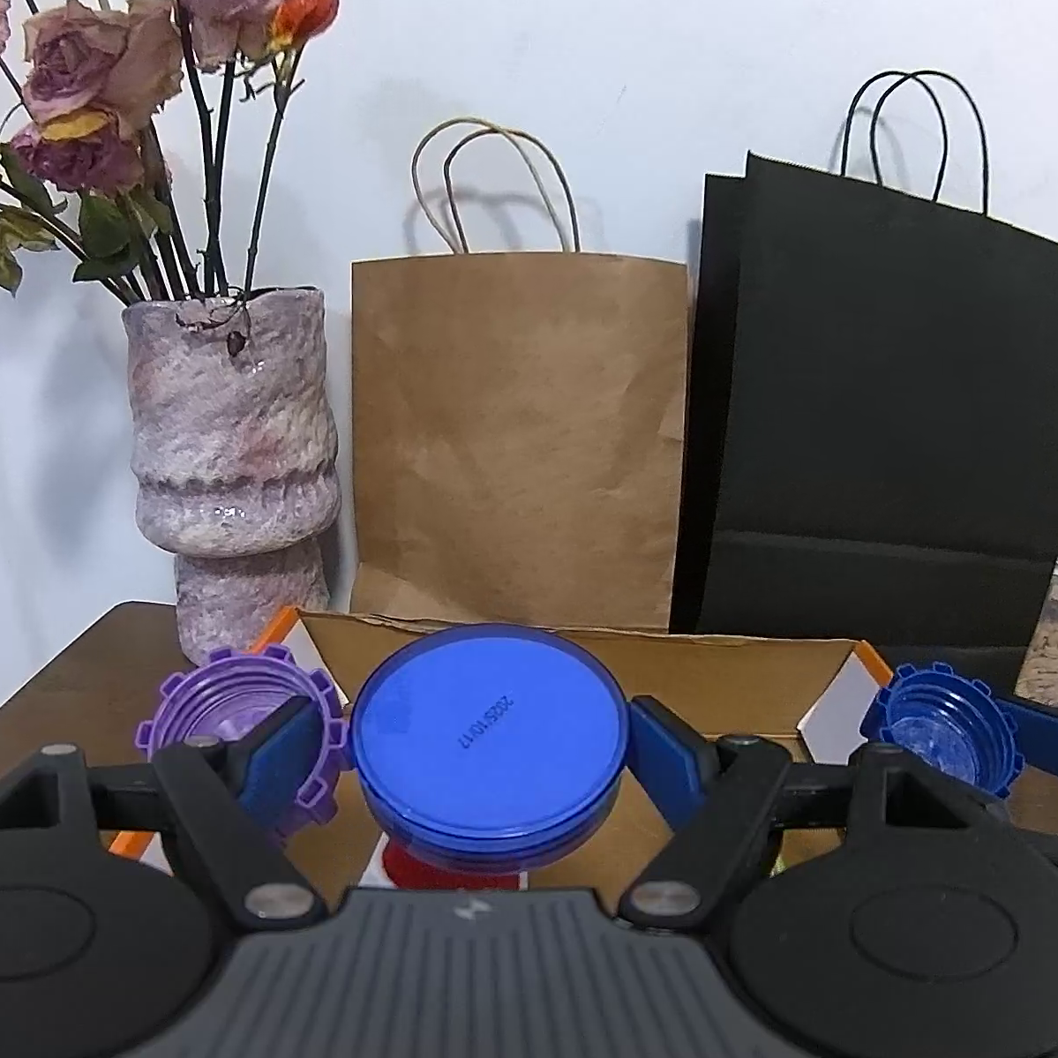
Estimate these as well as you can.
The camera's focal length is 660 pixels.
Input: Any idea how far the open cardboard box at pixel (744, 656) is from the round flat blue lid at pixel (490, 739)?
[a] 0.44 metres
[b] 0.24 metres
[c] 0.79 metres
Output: [b]
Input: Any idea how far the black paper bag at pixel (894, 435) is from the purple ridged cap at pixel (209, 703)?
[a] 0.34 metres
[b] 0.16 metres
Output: [a]
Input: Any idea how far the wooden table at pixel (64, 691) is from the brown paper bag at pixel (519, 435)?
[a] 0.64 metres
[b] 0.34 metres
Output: [b]
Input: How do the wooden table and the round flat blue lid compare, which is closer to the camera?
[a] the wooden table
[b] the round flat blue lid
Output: [b]
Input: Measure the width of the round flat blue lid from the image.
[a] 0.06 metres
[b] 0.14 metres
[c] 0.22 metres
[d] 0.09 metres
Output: [a]
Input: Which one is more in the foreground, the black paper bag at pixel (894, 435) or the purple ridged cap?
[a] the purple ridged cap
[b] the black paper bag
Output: [a]
